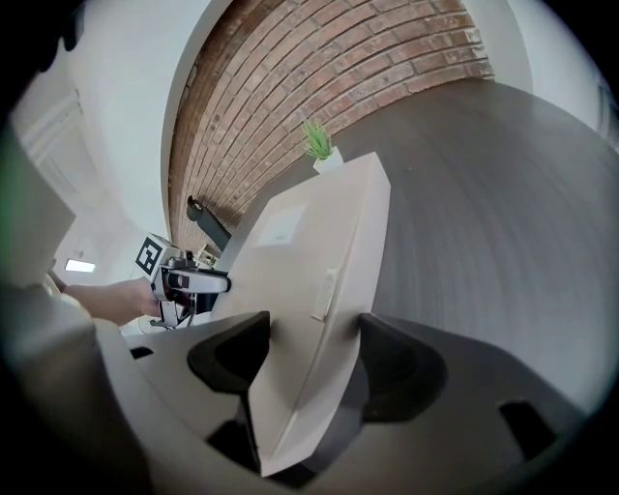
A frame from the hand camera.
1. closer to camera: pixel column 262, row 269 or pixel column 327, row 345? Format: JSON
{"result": "pixel column 327, row 345"}
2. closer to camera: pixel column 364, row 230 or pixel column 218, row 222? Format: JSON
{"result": "pixel column 364, row 230"}
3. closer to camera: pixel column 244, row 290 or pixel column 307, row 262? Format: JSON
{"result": "pixel column 307, row 262"}
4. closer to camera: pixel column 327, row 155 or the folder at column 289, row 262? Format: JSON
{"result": "folder at column 289, row 262"}
